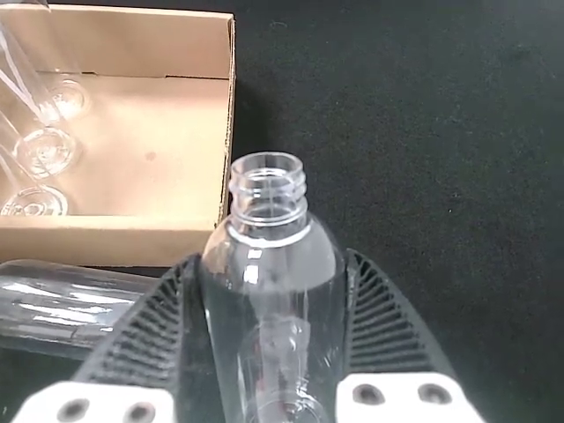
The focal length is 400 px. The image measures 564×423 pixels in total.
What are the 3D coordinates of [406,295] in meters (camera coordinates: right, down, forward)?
(0.071, 0.048, 0.220)

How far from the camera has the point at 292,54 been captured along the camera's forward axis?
1.005 feet

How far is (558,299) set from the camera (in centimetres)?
22.0

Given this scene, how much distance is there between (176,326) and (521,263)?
20.9cm

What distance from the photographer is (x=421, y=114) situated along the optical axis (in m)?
0.281

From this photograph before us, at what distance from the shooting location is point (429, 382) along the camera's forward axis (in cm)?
7.9

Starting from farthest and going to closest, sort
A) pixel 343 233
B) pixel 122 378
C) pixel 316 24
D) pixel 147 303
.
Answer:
pixel 316 24, pixel 343 233, pixel 147 303, pixel 122 378

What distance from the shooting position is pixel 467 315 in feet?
0.706

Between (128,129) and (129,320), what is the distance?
0.655ft

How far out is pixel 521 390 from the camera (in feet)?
0.648

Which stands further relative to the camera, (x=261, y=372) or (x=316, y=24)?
(x=316, y=24)

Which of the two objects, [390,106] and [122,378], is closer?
[122,378]

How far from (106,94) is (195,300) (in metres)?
0.221

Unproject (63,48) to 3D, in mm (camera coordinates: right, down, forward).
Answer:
(-147, -109, 275)

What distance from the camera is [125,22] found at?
0.261m

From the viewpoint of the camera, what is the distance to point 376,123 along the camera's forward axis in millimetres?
276

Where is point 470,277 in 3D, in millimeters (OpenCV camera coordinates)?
(108, 39, 225)

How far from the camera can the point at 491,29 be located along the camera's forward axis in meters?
0.324

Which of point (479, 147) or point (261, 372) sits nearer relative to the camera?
point (261, 372)

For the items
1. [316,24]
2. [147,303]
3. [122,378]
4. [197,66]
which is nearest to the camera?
[122,378]

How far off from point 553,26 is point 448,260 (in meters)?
0.243

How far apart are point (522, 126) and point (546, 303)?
12.5cm

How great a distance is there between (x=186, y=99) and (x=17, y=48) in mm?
116
